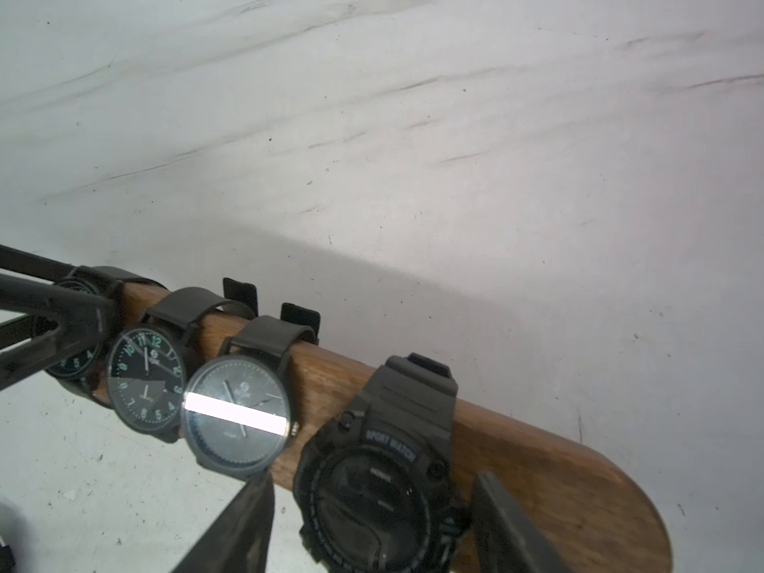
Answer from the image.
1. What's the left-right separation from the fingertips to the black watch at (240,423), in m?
0.05 m left.
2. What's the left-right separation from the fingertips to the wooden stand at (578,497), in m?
0.06 m right.
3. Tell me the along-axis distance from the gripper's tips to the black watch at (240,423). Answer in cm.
3 cm.
